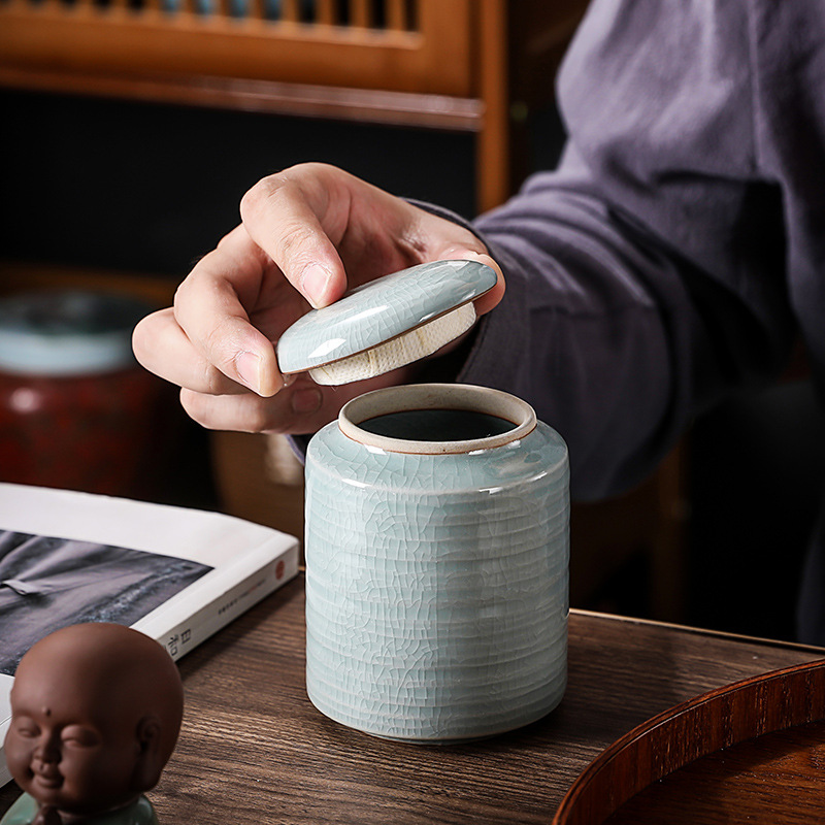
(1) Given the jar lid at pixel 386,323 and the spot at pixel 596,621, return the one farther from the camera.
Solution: spot at pixel 596,621
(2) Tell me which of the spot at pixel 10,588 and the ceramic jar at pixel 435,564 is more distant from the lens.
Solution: spot at pixel 10,588
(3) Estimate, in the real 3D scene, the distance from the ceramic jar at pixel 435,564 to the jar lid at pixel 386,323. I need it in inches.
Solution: 3.2
